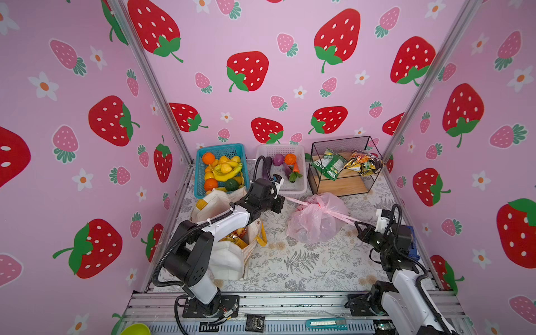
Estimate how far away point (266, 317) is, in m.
0.74
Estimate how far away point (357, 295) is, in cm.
77.3
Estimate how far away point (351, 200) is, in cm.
106.4
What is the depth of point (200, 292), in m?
0.57
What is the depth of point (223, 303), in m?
0.75
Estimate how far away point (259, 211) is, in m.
0.69
